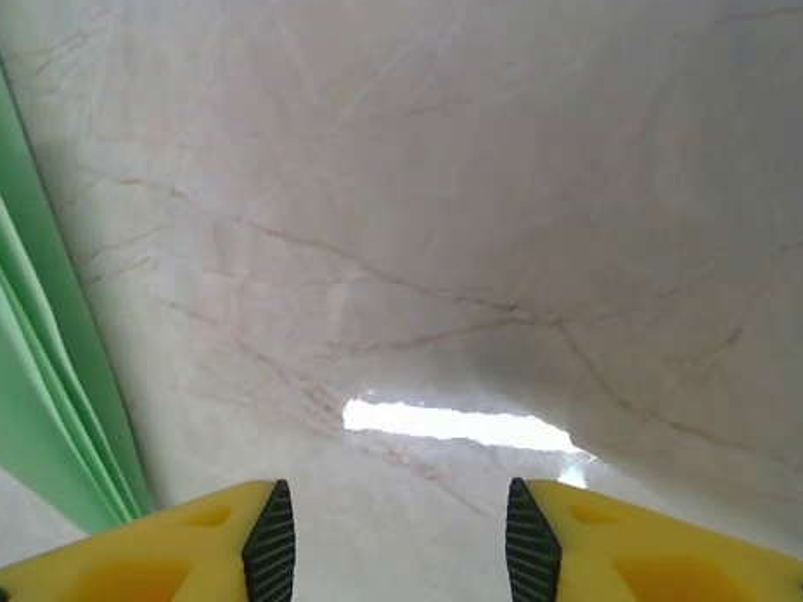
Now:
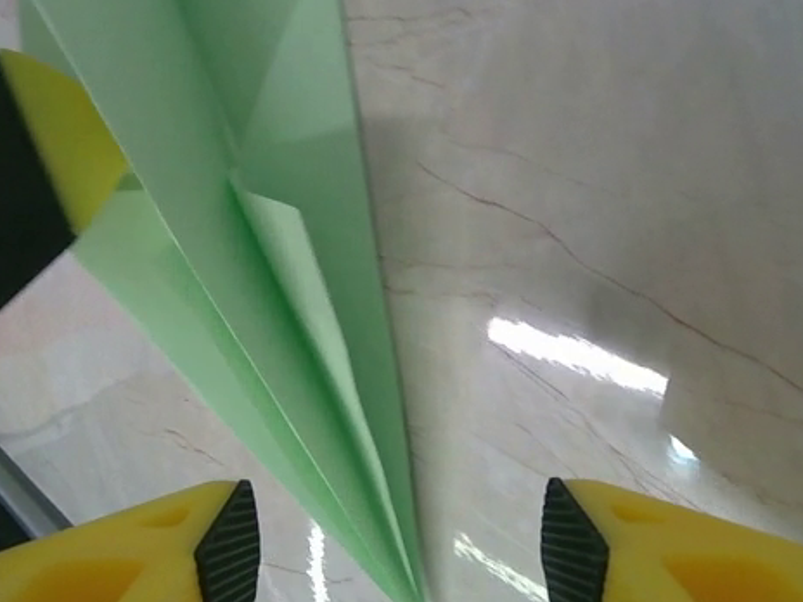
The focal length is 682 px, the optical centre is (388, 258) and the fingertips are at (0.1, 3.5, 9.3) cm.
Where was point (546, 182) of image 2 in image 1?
[164, 153]
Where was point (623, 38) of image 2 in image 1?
[182, 31]
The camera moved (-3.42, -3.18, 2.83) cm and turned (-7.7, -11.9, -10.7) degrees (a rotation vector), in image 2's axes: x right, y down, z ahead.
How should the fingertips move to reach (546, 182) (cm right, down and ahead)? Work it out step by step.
In image 1: (164, 153)
Lens distortion: small
With the camera's turn undone = (164, 153) rotated by (7.7, 11.9, 10.7) degrees = (339, 36)
Parallax in x = 339 − 546 = -207 px
Pixels from centre = 339 − 388 = -49 px
Depth = (focal length × move right − pixels from centre × move ahead) ÷ parallax = (682 × (-3.42) − (-49) × 2.83) ÷ (-207) = (-2332.44 − (-138.67)) ÷ (-207) = -2193.77 ÷ (-207) = 10.6 cm
Right of the camera = (x − centre x) × depth ÷ focal length = (546 − 388) × 10.6 ÷ 682 = 2.5 cm
Down from the camera = (y − centre y) × depth ÷ focal length = (182 − 258) × 10.6 ÷ 682 = -1.2 cm
From the fingertips = (right, down, depth) − fingertips = (2.5, -1.2, 10.6) − (0.1, 3.5, 9.3) = (2.4, -4.7, 1.3) cm
Would the fingertips close on that exact spot? no
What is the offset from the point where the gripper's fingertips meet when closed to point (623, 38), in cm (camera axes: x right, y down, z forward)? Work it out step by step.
In image 1: (182, 31)
Lens distortion: small
With the camera's turn undone = (182, 31) rotated by (7.7, 11.9, 10.7) degrees = (376, -89)
Parallax in x = 376 − 623 = -247 px
Pixels from centre = 376 − 388 = -12 px
Depth = (focal length × move right − pixels from centre × move ahead) ÷ parallax = (682 × (-3.42) − (-12) × 2.83) ÷ (-247) = (-2332.44 − (-33.96)) ÷ (-247) = -2298.48 ÷ (-247) = 9.3 cm
Right of the camera = (x − centre x) × depth ÷ focal length = (623 − 388) × 9.3 ÷ 682 = 3.2 cm
Down from the camera = (y − centre y) × depth ÷ focal length = (38 − 258) × 9.3 ÷ 682 = -3.0 cm
From the fingertips = (right, down, depth) − fingertips = (3.2, -3.0, 9.3) − (0.1, 3.5, 9.3) = (3.1, -6.5, 0.0) cm
Would the fingertips close on that exact spot? no
